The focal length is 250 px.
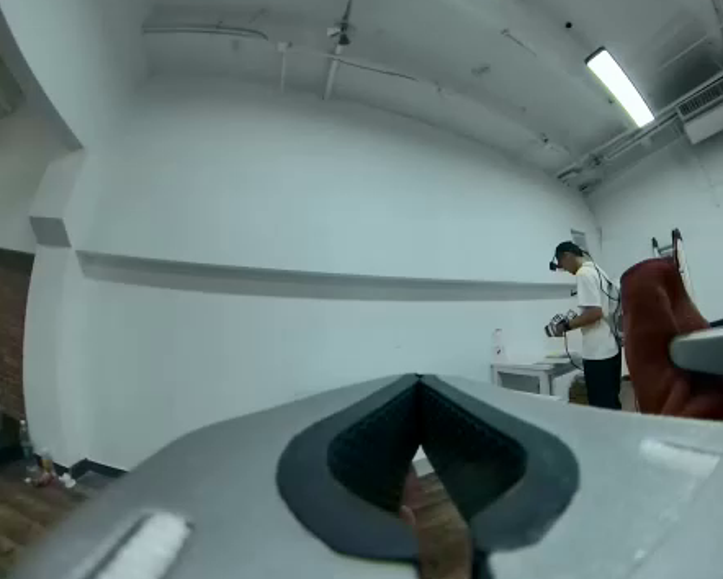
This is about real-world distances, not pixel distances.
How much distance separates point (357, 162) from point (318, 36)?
3.330ft

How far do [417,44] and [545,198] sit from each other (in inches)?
87.52

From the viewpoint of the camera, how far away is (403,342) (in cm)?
175.1

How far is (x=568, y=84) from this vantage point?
129.7 cm

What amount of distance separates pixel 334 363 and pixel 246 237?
0.955 meters

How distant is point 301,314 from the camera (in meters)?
1.621

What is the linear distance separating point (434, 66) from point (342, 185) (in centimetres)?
135.1

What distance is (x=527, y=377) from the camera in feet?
6.304

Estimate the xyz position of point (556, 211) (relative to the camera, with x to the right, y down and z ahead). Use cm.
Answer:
(235.7, -90.2, 229.6)

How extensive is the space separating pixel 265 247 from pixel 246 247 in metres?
0.117

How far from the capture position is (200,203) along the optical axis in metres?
1.423

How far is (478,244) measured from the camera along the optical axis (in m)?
1.886

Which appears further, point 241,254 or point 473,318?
point 473,318

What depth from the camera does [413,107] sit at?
182.1 cm

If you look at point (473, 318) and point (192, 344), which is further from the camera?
point (473, 318)

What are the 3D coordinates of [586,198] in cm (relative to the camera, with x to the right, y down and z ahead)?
(336.3, -130.0, 258.3)

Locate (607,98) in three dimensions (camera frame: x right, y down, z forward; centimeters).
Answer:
(240.7, -188.4, 122.9)

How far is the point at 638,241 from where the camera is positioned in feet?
6.166

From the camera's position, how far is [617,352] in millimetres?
1008

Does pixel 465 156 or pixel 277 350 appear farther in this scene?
pixel 465 156

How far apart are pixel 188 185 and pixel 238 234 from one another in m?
0.495
